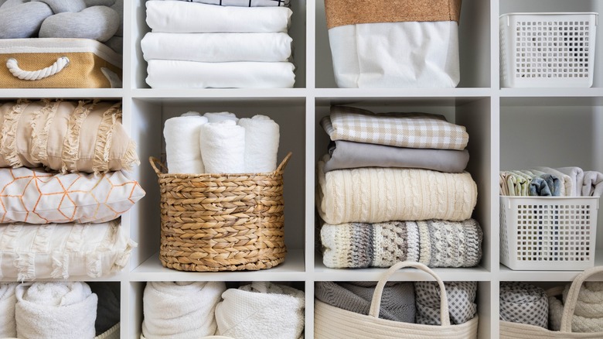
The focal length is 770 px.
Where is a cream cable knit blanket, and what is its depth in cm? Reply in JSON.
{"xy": [393, 195], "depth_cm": 145.4}
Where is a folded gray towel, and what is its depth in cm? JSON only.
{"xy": [364, 296], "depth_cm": 147.2}
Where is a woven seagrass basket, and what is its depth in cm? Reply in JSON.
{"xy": [222, 220], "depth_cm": 143.5}
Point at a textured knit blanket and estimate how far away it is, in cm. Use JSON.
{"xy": [402, 244], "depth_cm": 145.6}
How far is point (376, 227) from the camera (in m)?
1.469
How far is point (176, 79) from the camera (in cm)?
147.2
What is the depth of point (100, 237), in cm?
144.3
